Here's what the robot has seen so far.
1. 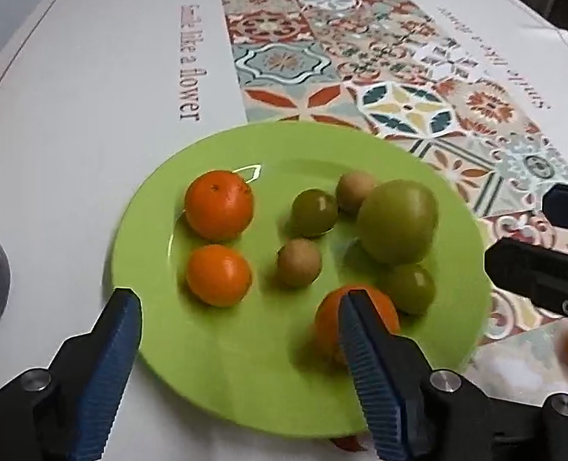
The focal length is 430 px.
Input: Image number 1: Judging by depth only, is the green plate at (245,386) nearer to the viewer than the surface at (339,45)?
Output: yes
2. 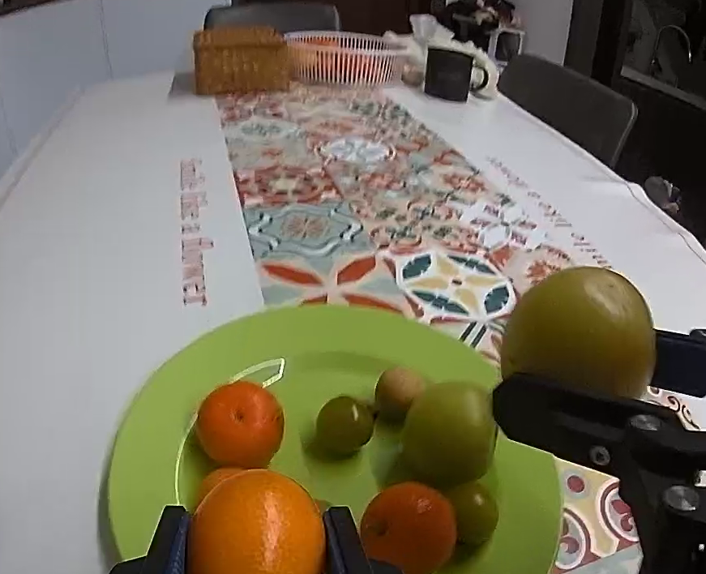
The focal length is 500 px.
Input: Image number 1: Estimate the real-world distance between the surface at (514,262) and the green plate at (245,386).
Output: about 12.8cm
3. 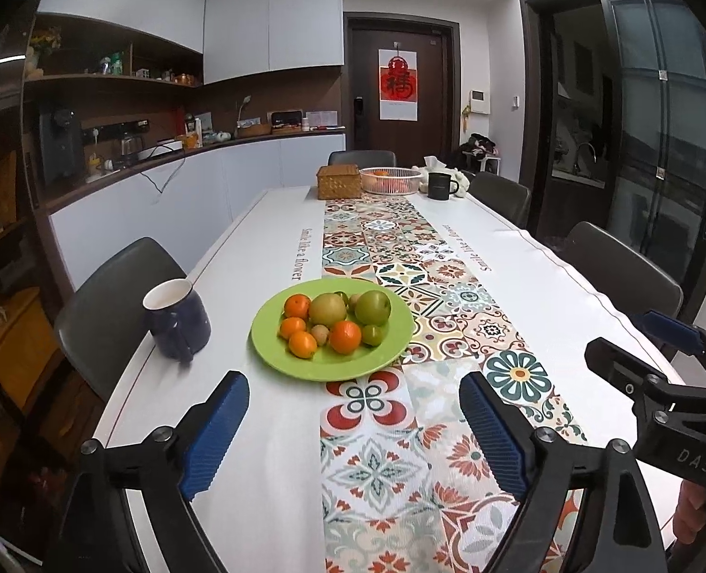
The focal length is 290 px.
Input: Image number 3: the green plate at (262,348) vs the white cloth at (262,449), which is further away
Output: the green plate
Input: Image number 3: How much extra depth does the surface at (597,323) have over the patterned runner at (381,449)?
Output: about 13.7cm
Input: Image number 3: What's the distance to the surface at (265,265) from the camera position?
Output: about 58.6cm
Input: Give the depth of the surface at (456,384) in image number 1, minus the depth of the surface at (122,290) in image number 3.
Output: -33.4cm
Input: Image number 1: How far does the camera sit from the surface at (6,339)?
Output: about 20.5cm
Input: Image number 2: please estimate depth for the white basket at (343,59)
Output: about 83.3cm
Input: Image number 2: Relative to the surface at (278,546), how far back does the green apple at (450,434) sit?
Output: about 11.6cm
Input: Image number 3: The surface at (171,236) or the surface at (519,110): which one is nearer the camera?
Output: the surface at (171,236)
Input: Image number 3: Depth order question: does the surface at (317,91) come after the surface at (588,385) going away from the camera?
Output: yes
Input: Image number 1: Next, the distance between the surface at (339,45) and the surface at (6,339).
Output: about 42.3cm
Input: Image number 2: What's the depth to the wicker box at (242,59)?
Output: about 76.2cm
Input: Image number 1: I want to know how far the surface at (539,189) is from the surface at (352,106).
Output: about 18.0cm
